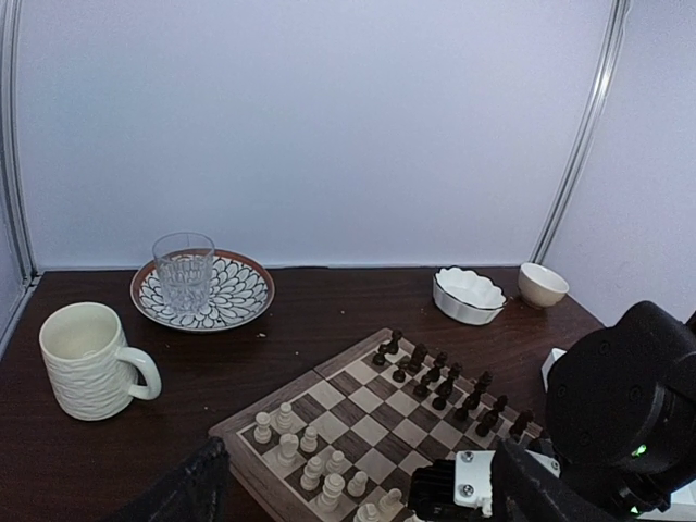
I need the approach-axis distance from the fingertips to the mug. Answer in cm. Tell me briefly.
14.4 cm or so.

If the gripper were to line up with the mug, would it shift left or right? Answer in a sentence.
For the mug, it's left.

